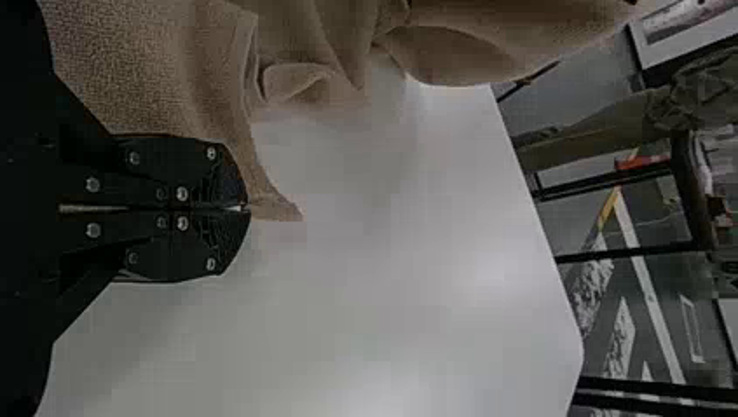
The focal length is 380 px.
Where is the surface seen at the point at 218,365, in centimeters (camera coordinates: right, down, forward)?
(-8.6, 9.0, 21.9)

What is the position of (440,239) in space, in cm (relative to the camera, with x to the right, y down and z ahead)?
(7.5, 3.3, 39.6)

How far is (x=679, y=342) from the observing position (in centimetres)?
520.9

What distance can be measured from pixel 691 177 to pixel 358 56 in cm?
144.7

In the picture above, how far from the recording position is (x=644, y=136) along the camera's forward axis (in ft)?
5.261

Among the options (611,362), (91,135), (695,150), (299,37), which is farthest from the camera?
(611,362)

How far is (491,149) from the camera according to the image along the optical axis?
520 mm

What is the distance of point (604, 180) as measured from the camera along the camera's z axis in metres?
1.478

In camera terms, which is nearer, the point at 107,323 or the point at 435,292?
the point at 107,323

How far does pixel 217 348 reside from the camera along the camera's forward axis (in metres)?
0.220

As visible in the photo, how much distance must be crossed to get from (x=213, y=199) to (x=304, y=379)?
0.467 ft

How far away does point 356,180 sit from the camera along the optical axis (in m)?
0.327

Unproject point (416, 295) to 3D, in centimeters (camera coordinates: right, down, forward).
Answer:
(4.4, 8.1, 35.1)

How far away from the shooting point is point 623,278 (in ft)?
12.900

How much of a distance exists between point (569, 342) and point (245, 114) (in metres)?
0.573

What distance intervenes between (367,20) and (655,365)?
5.207 metres

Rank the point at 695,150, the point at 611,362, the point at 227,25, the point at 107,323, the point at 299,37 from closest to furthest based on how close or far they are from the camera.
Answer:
1. the point at 107,323
2. the point at 227,25
3. the point at 299,37
4. the point at 695,150
5. the point at 611,362

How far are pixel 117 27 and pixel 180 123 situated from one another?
0.054 metres

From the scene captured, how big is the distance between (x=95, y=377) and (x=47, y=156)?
0.122 m

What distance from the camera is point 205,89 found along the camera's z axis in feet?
0.730

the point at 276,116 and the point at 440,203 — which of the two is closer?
the point at 276,116

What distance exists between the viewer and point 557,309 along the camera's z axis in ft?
1.840

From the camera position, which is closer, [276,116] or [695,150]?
[276,116]
